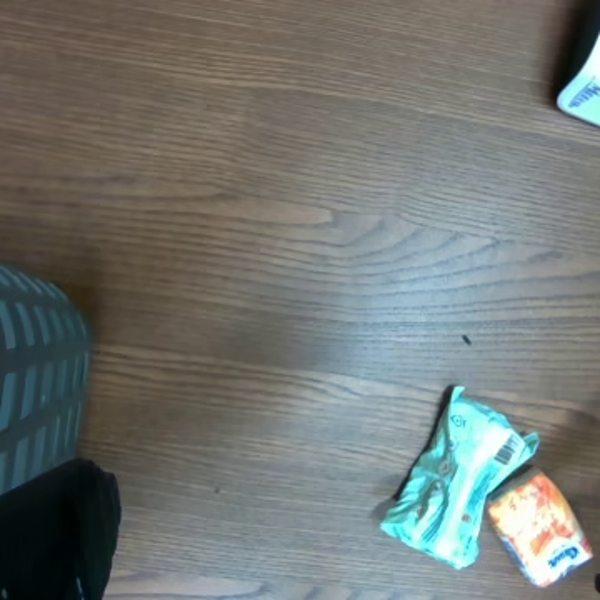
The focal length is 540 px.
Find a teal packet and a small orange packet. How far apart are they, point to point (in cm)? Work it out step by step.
Teal packet: pixel (475, 452), depth ≈ 39.6 cm
Small orange packet: pixel (530, 515), depth ≈ 40.2 cm
Offset across the image ≈ 6.5 cm
Depth offset = 40.2 − 39.6 = 0.6 cm
Straight-line distance = √(offset across the image² + depth offset²) = √(6.5² + 0.6²) = 6.5 cm
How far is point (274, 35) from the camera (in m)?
0.407
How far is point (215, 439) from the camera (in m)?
0.399
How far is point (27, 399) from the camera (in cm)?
25.9
